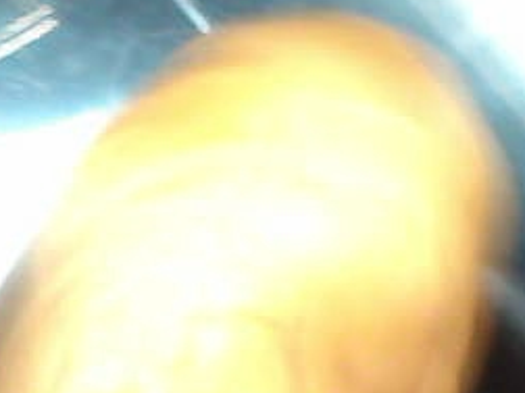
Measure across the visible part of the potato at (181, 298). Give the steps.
True span ≈ 4.5 cm
Endpoints: (23, 260), (474, 370)
Span in pixels = √((474 − 23)² + (370 − 260)²) = 464 px
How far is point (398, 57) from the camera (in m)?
0.100
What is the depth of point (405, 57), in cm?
10.4
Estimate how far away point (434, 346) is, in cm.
8.7
